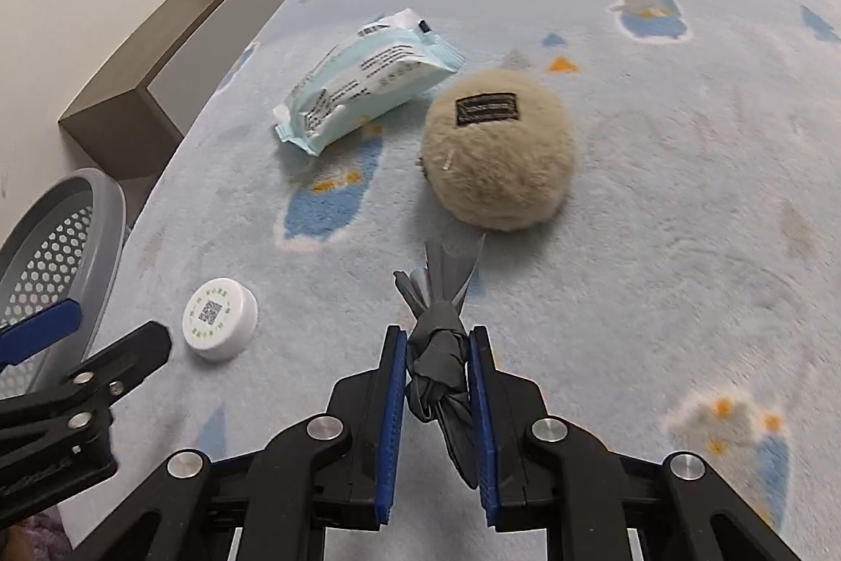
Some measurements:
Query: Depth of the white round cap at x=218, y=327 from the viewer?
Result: 18.3 cm, roughly.
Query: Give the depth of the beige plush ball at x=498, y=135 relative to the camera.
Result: Its depth is about 16.3 cm.
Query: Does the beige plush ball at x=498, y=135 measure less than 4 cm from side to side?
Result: no
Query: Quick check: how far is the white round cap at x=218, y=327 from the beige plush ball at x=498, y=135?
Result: About 14.5 cm.
